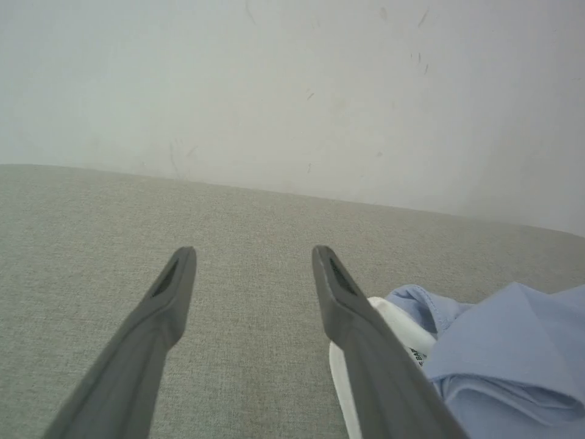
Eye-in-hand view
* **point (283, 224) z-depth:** 36 cm.
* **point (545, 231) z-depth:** 53 cm.
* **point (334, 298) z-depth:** 8 cm.
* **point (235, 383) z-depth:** 19 cm.
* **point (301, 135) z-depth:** 56 cm.
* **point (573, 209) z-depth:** 71 cm.
